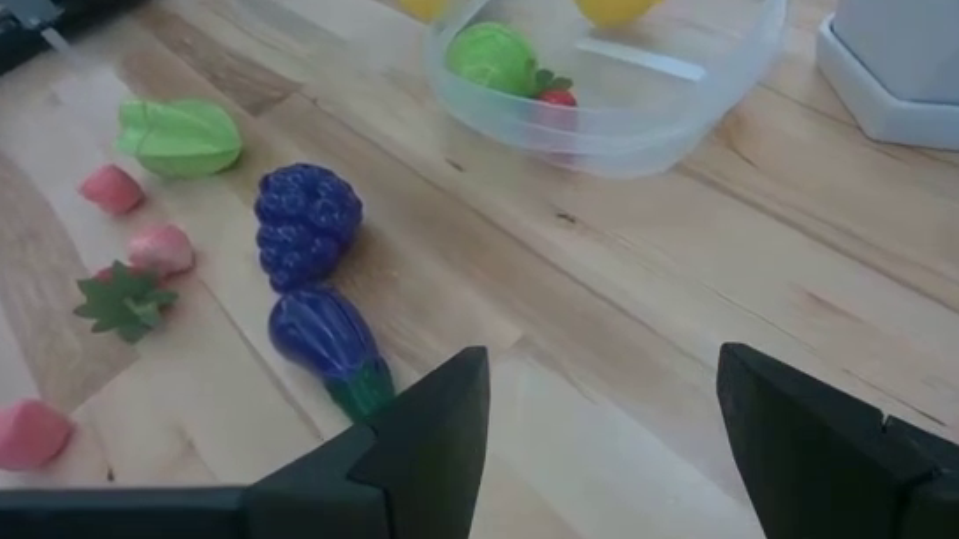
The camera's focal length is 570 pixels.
With x increasing rightward in the image, would sorting the list [the strawberry located at (109, 187), the purple eggplant located at (321, 332)] by descending x leave it unchanged?
a) yes
b) no
Answer: b)
To separate the purple eggplant located at (321, 332) from the strawberry located at (109, 187) by inserting the gripper between them, on which side of the strawberry located at (109, 187) does it enter in the image, right or left?
a) right
b) left
Answer: a)
